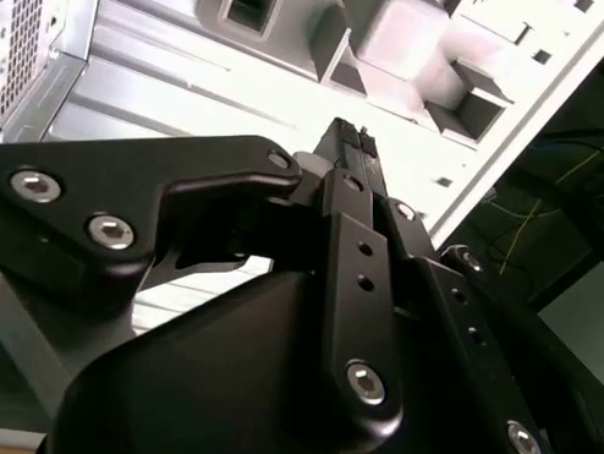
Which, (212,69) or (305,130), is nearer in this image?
(212,69)

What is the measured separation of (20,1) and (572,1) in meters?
0.33

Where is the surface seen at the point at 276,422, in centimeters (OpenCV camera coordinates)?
(-0.3, 2.7, 6.5)

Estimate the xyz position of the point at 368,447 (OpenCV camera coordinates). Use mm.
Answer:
(9, 30, 66)

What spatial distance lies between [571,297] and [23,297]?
1.98 metres

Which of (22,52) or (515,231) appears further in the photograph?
(515,231)

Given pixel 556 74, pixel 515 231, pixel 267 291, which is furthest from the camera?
pixel 515 231

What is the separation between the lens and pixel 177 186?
9.4cm

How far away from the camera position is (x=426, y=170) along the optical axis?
0.41m

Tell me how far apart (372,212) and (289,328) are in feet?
0.20

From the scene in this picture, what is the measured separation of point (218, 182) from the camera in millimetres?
103

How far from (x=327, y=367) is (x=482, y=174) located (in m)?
0.38

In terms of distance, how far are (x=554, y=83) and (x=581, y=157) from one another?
1.24 m

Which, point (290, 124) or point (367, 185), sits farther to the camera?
point (290, 124)

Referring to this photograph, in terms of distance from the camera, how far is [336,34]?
289 millimetres

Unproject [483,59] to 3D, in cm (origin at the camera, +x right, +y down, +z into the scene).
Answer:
(12.6, -11.6, 33.7)

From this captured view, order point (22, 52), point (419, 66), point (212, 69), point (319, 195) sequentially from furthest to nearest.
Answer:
1. point (212, 69)
2. point (22, 52)
3. point (419, 66)
4. point (319, 195)

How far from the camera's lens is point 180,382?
2.50 inches

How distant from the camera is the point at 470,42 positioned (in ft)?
1.07

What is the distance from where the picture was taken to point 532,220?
5.220 feet

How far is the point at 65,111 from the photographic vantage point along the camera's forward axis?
340mm

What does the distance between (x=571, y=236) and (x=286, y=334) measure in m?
1.83

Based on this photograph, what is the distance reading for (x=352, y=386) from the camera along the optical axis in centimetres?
6.8
